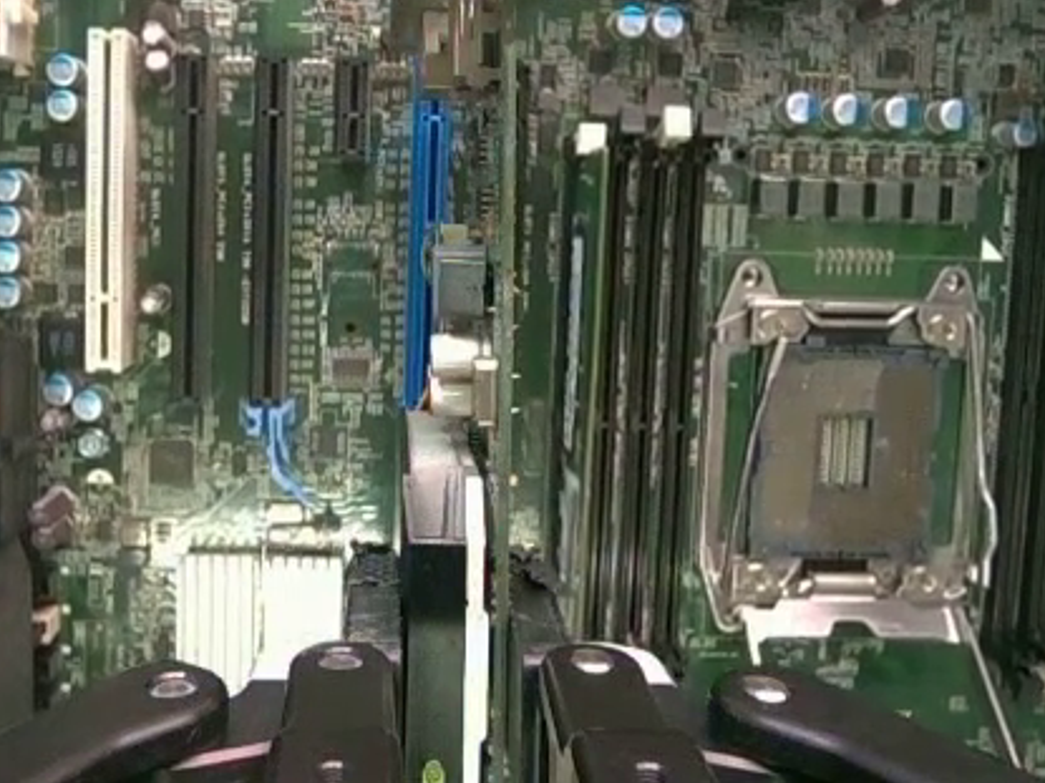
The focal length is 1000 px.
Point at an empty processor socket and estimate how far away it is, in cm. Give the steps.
Position in the image: (842, 456)
Endpoints: (839, 599), (847, 297)
Span in the image = √((847 - 839)² + (599 - 297)²) = 302 px
Real span ≈ 8.2 cm
Depth = focal length × real span / span in the image = 1000 × 8.2 / 302 = 27.2 cm
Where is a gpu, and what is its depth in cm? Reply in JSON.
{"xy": [444, 653], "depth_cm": 12.7}
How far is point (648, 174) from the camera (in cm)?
26.0
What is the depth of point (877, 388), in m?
0.268
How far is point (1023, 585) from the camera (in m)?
0.273
